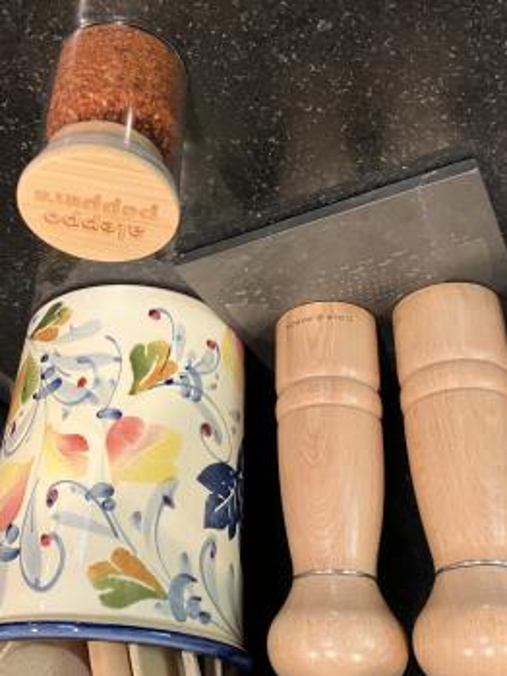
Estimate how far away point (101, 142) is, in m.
0.405
